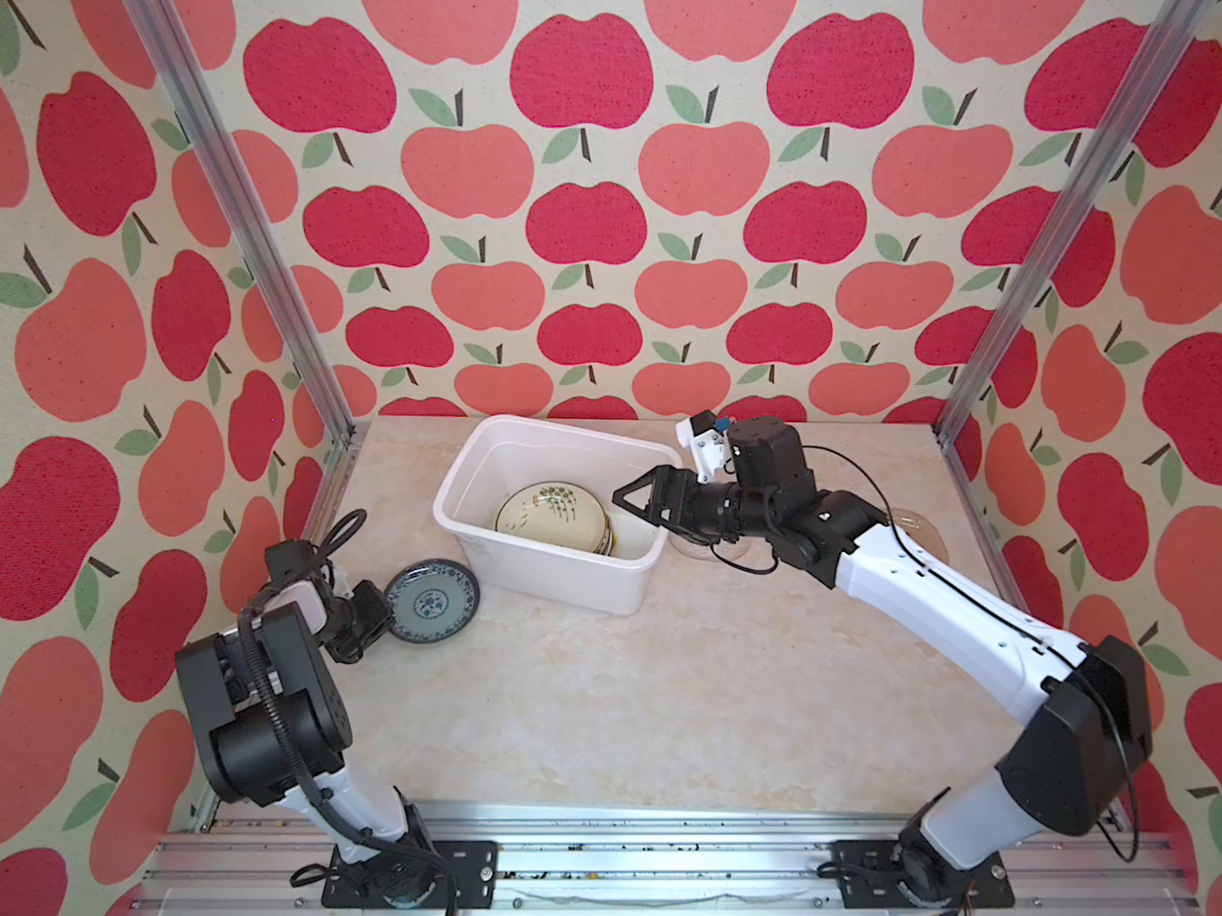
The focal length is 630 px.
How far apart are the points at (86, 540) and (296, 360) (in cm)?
52.5
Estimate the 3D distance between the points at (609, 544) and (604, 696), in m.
0.23
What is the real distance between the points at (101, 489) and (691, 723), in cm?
76.1
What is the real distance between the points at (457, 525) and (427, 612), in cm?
18.7
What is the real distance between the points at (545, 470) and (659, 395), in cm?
29.1
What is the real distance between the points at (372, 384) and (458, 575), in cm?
43.4
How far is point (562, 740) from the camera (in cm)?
87.0
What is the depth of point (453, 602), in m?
0.99
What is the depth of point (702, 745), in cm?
85.6
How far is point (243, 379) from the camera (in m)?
0.95
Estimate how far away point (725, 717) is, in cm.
87.8
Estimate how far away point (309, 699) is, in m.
0.48
